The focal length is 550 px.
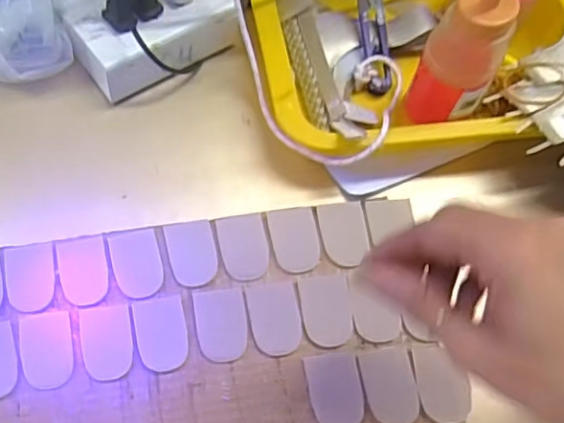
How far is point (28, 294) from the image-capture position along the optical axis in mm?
339

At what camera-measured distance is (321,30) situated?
0.471 meters

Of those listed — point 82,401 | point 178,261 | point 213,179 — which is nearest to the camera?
point 82,401

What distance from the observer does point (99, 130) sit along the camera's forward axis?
0.416 m

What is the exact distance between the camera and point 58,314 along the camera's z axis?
0.339 metres

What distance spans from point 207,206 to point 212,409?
142 millimetres

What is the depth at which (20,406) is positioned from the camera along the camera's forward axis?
311 mm

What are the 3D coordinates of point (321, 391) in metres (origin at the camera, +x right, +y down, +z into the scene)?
(0.023, 0.114, 0.348)

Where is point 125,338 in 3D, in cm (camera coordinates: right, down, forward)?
(-10.1, 8.2, 33.9)

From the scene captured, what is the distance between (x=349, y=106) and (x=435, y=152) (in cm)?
7.2

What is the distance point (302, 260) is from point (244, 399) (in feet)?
0.334

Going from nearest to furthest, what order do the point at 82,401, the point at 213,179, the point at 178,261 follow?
the point at 82,401 < the point at 178,261 < the point at 213,179

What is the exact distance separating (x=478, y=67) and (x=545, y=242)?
18.7 centimetres

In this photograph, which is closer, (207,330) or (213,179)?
(207,330)

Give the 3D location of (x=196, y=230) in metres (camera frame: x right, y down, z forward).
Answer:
(-0.060, 0.013, 0.378)

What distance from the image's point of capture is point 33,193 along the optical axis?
15.10 inches

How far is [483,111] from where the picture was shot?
0.468 meters

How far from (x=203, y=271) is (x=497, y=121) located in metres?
0.231

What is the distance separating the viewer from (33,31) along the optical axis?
1.276ft

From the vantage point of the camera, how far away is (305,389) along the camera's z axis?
1.139 feet

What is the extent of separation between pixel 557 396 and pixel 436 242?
2.92 inches

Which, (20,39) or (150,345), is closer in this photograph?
(150,345)

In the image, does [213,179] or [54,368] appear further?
[213,179]
